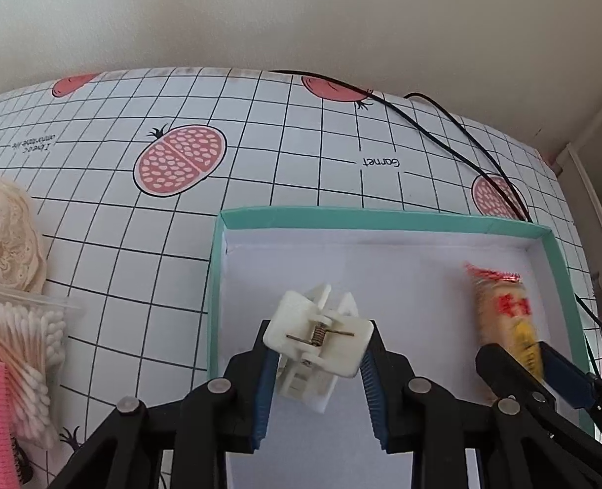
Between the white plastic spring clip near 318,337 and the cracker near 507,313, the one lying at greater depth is the cracker.
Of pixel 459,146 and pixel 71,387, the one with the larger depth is pixel 459,146.
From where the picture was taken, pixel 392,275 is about 16.5 cm away.
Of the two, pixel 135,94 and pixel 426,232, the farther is pixel 135,94.
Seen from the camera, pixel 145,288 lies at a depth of 14.9 cm.
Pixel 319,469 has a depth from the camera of 11.4 cm.
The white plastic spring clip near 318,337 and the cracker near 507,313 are 11.4 cm apart.
